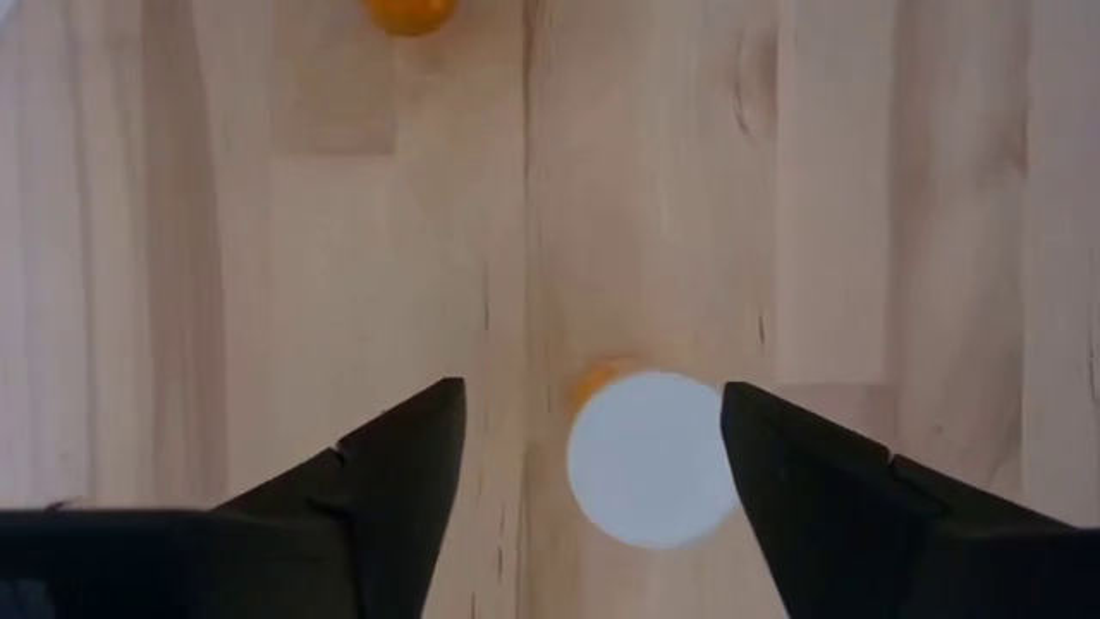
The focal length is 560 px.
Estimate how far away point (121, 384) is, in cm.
19.7
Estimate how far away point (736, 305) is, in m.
0.201
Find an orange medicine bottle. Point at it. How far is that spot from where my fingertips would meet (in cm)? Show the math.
Where the fingertips would meet: at (605, 412), depth ~ 11.0 cm
Orange medicine bottle: at (650, 456), depth ~ 13.6 cm
Ahead = object depth - fingertip depth = 13.6 - 11.0 = 2.6 cm
Right of the fingertips ~ 1.3 cm
Down from the fingertips ~ 1.5 cm
Distance = sqrt(ahead**2 + right**2 + down**2) = sqrt(2.6**2 + 1.3**2 + 1.5**2) = 3.3 cm
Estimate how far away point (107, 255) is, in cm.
19.6
